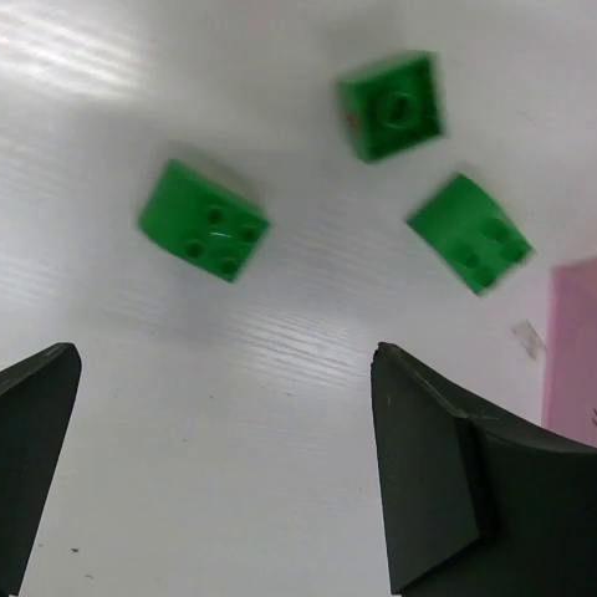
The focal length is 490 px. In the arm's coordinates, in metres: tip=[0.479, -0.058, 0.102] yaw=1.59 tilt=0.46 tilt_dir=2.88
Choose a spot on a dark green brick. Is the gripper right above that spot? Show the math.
Dark green brick: at (389, 98)
Spot straight below the gripper: (190, 261)
Offset right in the image ≈ 0.072 m
Offset up in the image ≈ 0.071 m
Image right, in the arm's axes = (cos(yaw), sin(yaw)) = (cos(1.59), sin(1.59)) = (-0.019, 1.000)
Image up, in the arm's axes = (-sin(yaw), cos(yaw)) = (-1.000, -0.019)
Move = offset right × image right + offset up × image up = 0.072 × (-0.019, 1.000) + 0.071 × (-1.000, -0.019) = (-0.072, 0.071) m
Goal = tip + move = (0.479, -0.058) + (-0.072, 0.071) = (0.407, 0.013) m
Distance to move = √((-0.072)² + 0.071²) = 0.101 m
Lined up (within 0.02 m)? 0.101 ≥ 0.02, so no
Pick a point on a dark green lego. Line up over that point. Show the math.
Dark green lego: at (460, 223)
Spot straight below the gripper: (190, 261)
Offset right in the image ≈ 0.116 m
Offset up in the image ≈ 0.021 m
Image right, in the arm's axes = (cos(yaw), sin(yaw)) = (cos(1.59), sin(1.59)) = (-0.019, 1.000)
Image up, in the arm's axes = (-sin(yaw), cos(yaw)) = (-1.000, -0.019)
Move = offset right × image right + offset up × image up = 0.116 × (-0.019, 1.000) + 0.021 × (-1.000, -0.019) = (-0.023, 0.116) m
Goal = tip + move = (0.479, -0.058) + (-0.023, 0.116) = (0.456, 0.058) m
Distance to move = √((-0.023)² + 0.116²) = 0.118 m
Lined up before moving (within 0.02 m)? 0.118 ≥ 0.02, so no
